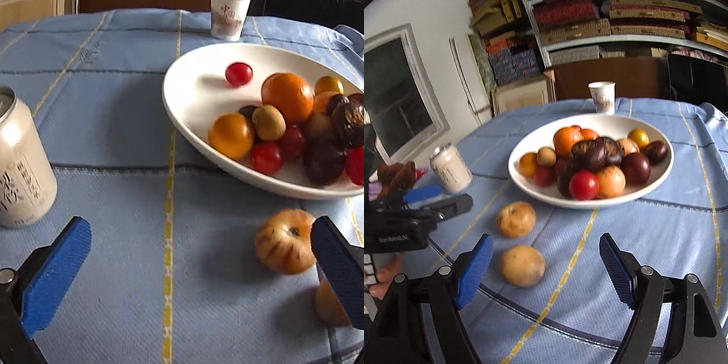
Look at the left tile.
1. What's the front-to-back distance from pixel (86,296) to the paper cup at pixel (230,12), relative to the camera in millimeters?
216
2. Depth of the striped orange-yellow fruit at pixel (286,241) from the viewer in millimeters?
155
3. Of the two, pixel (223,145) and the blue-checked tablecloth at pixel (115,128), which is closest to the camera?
pixel (223,145)
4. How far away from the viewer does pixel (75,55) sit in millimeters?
355
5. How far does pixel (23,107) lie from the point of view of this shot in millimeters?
146
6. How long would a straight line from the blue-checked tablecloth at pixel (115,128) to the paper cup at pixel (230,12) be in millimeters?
289
